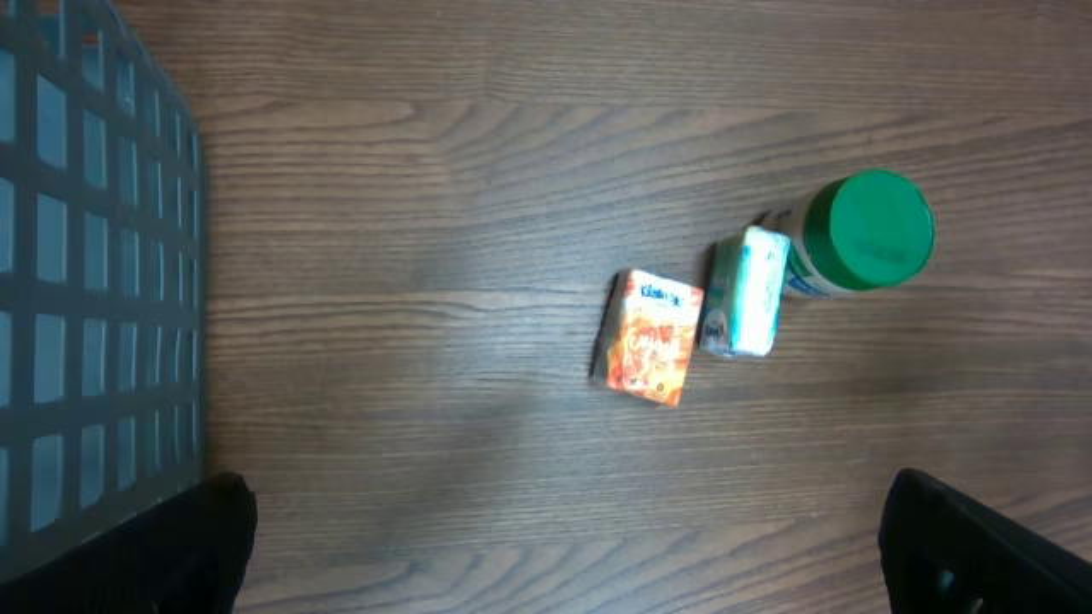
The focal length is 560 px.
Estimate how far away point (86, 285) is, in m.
0.180
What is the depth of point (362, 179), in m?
0.344
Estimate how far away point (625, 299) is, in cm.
33.5
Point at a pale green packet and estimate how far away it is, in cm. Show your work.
Location: (741, 309)
Edges: (734, 356), (754, 228)
Size in the image = sqrt((754 - 734)**2 + (356 - 228)**2) = 130 px
Real size ~ 7.6 cm
Depth = focal length * real size / size in the image = 560 * 7.6 / 130 = 32.7 cm
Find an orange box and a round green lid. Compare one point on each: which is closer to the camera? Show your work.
Orange box: at (654, 309), depth ~ 33.7 cm
Round green lid: at (871, 231), depth ~ 30.1 cm
Depths: 30.1 < 33.7
Answer: round green lid
